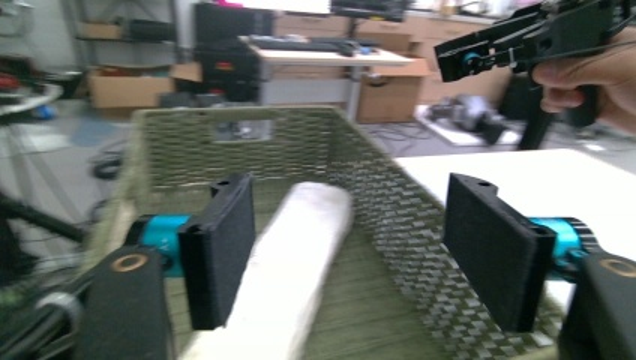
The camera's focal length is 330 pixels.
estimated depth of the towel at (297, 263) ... 0.33 m.
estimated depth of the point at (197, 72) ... 2.49 m.
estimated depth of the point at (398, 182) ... 0.33 m.
